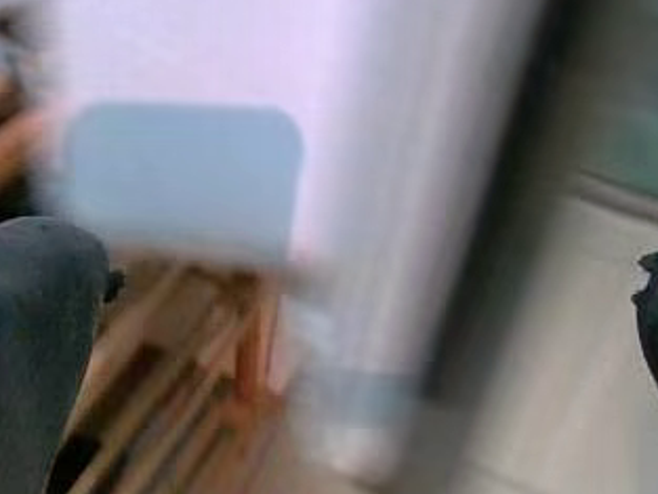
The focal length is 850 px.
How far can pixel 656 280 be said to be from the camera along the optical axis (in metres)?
0.099

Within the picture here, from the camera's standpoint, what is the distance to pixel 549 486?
93.4 centimetres

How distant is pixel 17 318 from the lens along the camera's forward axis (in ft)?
0.243

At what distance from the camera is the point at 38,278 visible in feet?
0.268

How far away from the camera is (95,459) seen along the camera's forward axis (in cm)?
65.6

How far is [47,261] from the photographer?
0.282ft

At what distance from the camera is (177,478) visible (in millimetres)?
834

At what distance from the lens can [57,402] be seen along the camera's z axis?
0.295ft
